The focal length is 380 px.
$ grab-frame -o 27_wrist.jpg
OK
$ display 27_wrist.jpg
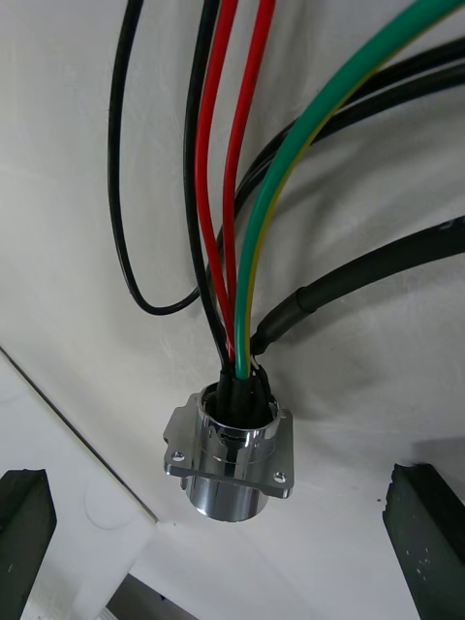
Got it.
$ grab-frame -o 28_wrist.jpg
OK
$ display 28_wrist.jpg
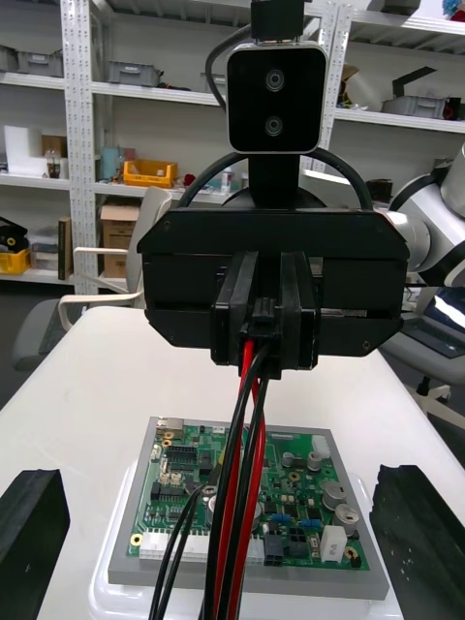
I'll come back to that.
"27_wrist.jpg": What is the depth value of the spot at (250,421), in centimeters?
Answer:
11.2
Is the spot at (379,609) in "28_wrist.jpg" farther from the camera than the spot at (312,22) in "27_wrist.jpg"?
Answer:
Yes
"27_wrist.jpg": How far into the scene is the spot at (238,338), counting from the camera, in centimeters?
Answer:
10.5
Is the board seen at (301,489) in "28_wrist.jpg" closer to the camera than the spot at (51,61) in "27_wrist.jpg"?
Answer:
No
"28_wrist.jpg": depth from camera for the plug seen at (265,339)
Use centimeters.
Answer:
10.4
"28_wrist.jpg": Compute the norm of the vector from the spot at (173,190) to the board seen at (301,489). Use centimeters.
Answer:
241.4
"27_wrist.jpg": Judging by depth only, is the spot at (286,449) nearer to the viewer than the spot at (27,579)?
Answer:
No
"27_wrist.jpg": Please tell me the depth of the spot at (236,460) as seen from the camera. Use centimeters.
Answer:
10.9
